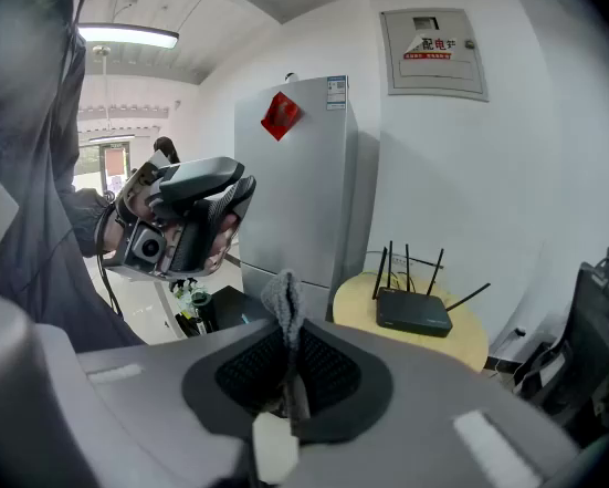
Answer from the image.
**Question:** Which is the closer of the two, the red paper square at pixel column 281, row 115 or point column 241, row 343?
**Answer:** point column 241, row 343

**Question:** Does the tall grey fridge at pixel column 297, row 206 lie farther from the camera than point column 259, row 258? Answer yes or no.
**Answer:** no

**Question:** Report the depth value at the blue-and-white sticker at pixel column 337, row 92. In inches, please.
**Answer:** 17.9 inches

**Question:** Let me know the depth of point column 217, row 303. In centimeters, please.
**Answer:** 82.5 centimeters

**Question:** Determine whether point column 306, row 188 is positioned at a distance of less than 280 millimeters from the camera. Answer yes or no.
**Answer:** no

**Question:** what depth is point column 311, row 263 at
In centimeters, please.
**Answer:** 72.1 centimeters

